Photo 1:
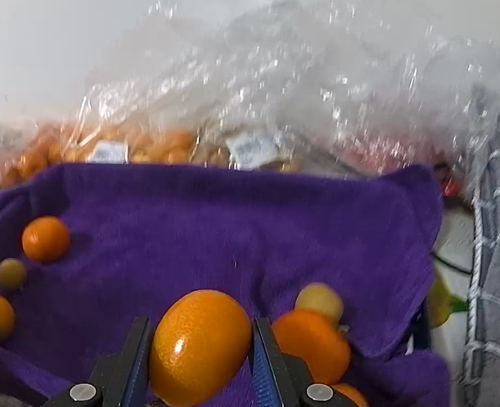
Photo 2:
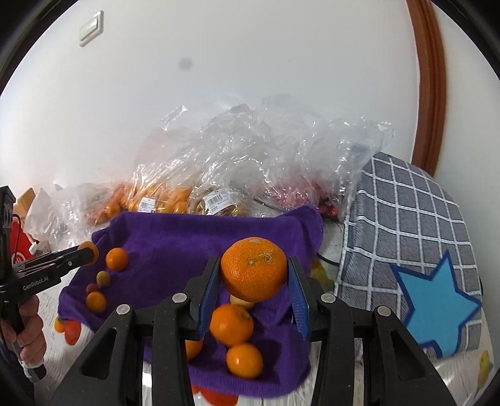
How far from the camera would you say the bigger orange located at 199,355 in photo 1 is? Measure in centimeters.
9.2
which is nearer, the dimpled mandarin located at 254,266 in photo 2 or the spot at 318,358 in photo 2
dimpled mandarin located at 254,266 in photo 2
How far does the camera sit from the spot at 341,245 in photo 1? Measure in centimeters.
24.5
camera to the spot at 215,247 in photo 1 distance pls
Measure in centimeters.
24.9
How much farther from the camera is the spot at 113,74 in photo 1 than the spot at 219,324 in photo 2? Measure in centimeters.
21.9
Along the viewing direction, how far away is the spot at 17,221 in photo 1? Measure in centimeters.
25.9
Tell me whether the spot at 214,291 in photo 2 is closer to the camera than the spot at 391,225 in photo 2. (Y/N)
Y.
